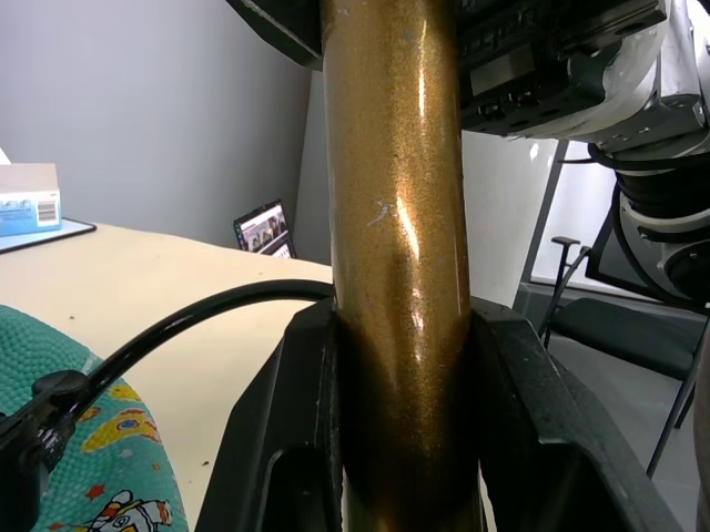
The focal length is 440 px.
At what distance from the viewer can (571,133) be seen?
0.17 meters

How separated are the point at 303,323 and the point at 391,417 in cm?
2.2

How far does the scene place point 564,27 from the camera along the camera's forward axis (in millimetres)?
94

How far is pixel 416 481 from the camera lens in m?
0.07

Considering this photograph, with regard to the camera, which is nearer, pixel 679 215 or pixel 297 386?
pixel 297 386

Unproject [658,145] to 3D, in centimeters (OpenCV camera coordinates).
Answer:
(14.7, -5.7, 20.7)

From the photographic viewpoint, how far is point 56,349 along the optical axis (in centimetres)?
15.3

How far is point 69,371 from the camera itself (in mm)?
131

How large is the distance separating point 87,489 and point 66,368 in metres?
0.04

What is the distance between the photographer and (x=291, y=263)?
0.70 m

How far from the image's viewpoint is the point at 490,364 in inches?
2.69

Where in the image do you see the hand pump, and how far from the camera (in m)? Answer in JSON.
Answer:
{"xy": [397, 222], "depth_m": 0.075}

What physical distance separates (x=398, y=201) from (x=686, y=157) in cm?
20.7

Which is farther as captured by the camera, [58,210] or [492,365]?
[58,210]

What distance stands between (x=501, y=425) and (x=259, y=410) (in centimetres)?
3.5

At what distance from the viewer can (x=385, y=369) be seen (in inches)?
2.89

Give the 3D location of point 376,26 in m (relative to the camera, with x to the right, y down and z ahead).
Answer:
(0.004, -0.042, 0.078)

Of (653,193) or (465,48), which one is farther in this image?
(653,193)
